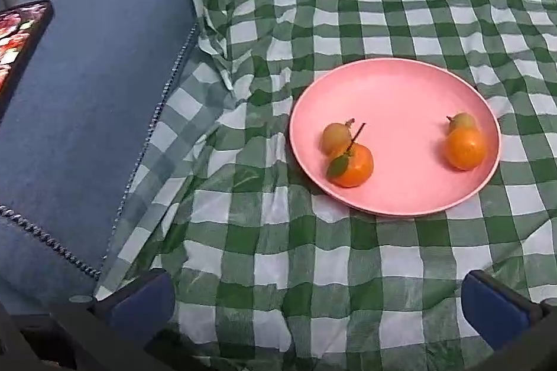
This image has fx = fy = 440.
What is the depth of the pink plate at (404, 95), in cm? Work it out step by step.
Real span: about 20.0 cm
Edges: (288, 137), (501, 137)
Span in the image = 501 - 288 = 213 px
Depth = focal length * real span / span in the image = 440 * 20.0 / 213 = 41.3 cm
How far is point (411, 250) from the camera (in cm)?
34.7
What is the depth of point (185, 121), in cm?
43.9
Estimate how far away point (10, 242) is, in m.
0.225
